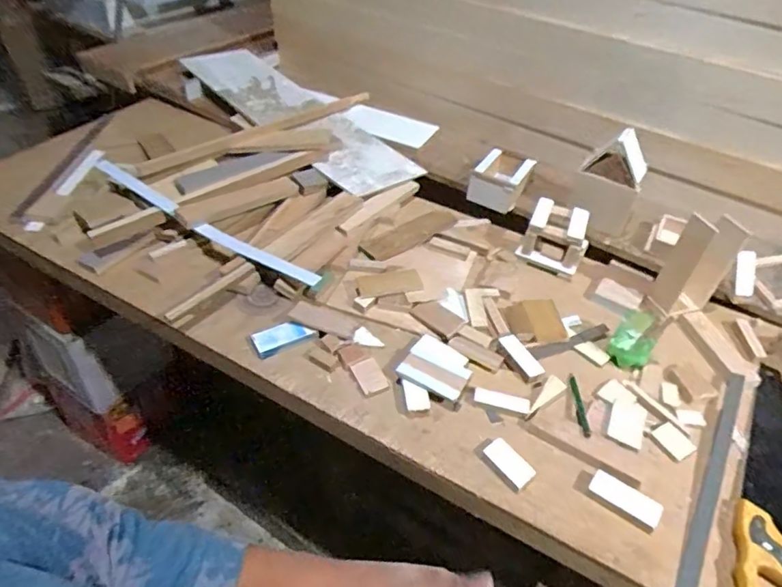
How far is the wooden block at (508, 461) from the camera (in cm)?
65.4
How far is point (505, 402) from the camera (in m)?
0.713
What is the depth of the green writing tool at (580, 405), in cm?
73.0
